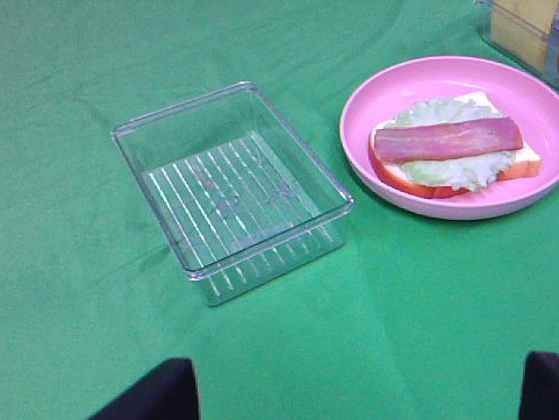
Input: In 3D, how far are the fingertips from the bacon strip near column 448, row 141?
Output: Around 0.405 metres.
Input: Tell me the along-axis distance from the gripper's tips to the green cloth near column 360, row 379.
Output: Around 0.231 metres.
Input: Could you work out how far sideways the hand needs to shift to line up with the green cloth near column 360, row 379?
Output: 0.006 metres to the right.
